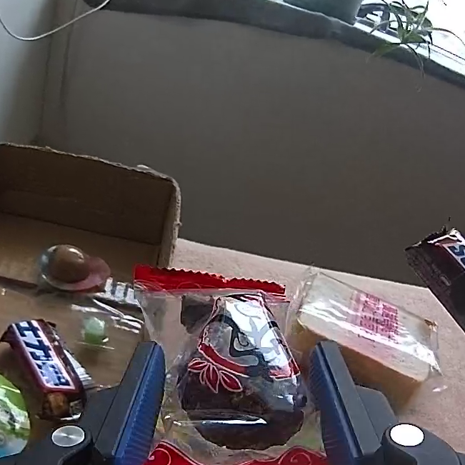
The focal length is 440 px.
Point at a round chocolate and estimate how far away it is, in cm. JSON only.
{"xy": [68, 263], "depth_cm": 28.4}
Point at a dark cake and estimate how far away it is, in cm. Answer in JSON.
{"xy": [239, 372], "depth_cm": 11.0}
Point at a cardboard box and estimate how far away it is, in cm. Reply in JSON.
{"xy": [96, 201], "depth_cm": 33.5}
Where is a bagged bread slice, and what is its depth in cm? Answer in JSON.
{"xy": [361, 329], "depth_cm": 27.9}
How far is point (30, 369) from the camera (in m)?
0.205
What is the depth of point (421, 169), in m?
0.822
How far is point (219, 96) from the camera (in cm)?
72.9
